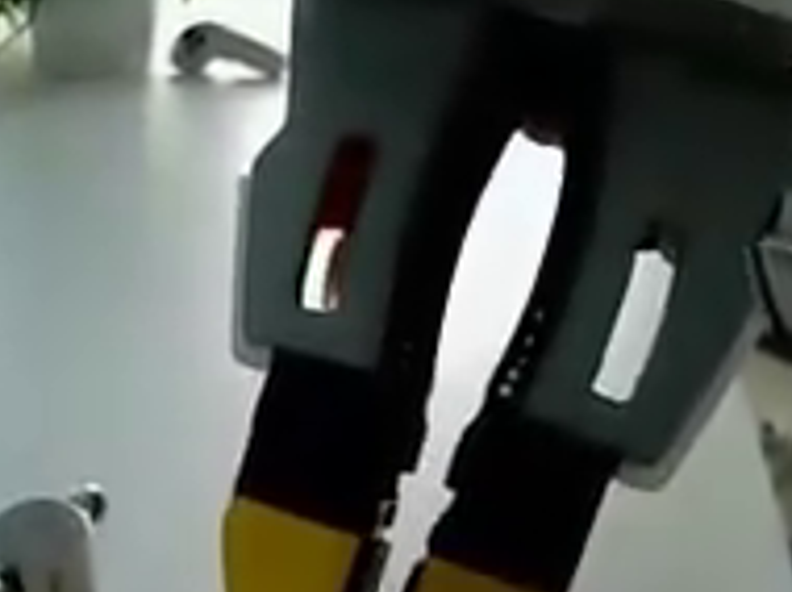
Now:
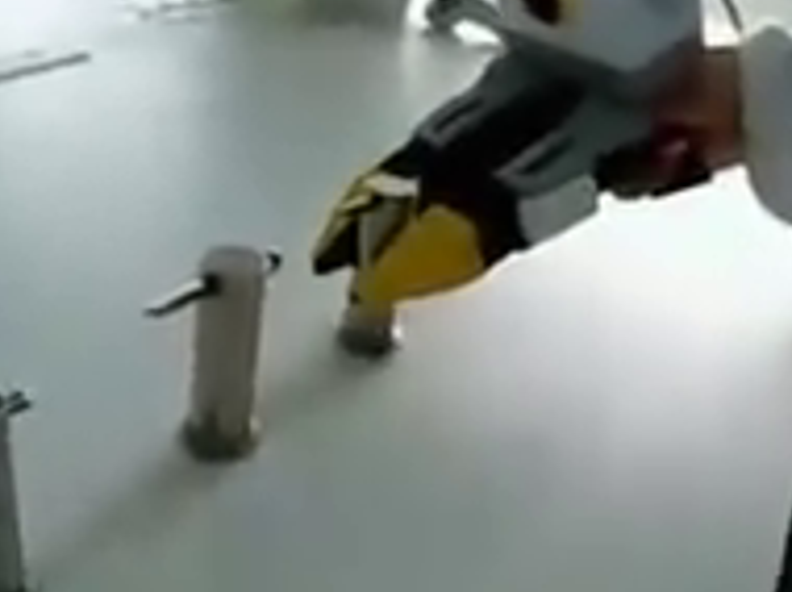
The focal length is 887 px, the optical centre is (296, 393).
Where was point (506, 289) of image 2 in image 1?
hidden
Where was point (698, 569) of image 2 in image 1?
out of view
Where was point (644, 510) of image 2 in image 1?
out of view
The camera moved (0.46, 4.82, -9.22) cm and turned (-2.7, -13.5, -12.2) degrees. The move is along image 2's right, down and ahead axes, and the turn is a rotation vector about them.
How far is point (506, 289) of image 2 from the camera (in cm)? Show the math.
Same point in image 1: hidden, so can't triangulate
Depth by eye ≈ 41.0 cm
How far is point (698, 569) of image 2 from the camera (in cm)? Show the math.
Same point in image 1: out of view, so can't triangulate
Depth by eye ≈ 26.5 cm
